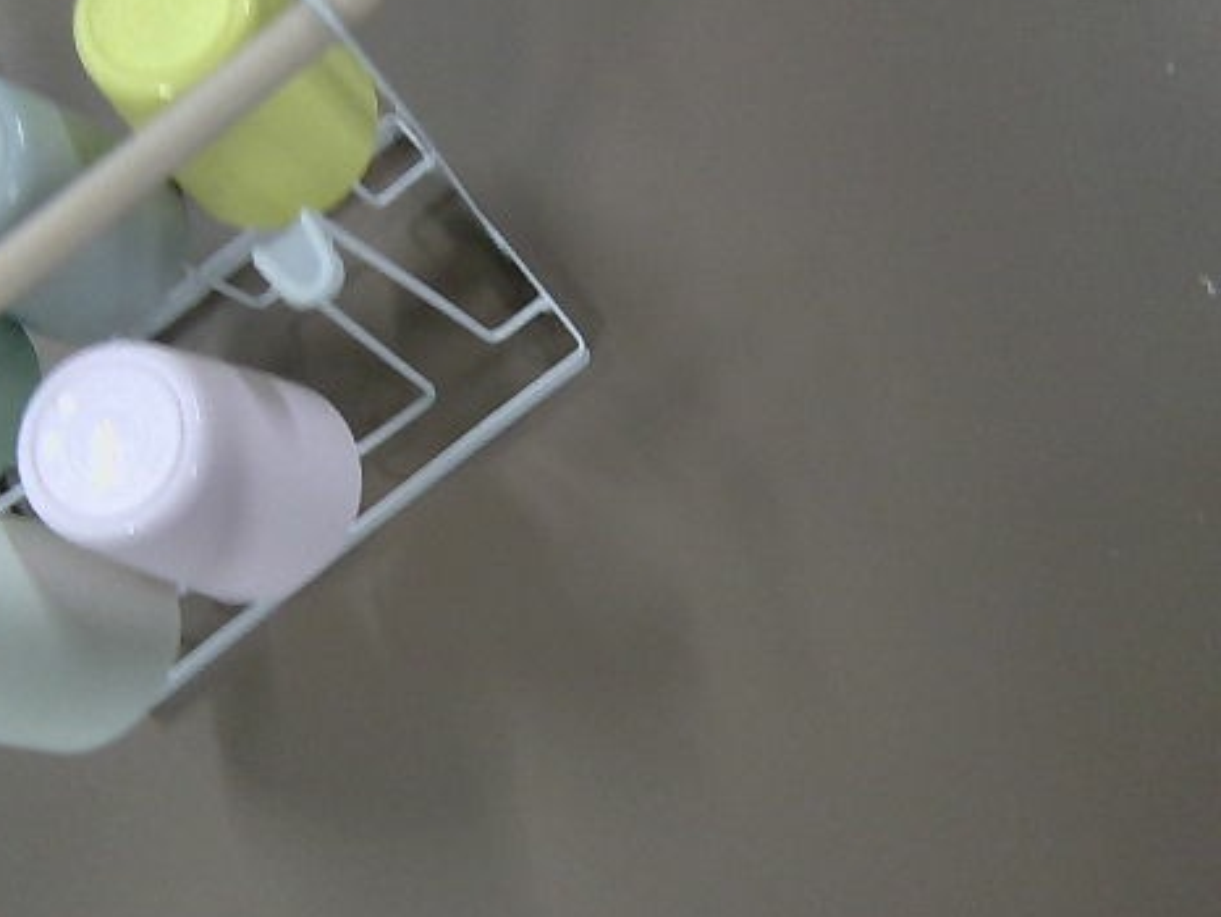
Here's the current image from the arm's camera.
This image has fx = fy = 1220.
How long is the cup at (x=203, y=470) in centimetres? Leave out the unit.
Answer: 9.9
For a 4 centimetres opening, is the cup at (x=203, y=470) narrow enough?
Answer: nope
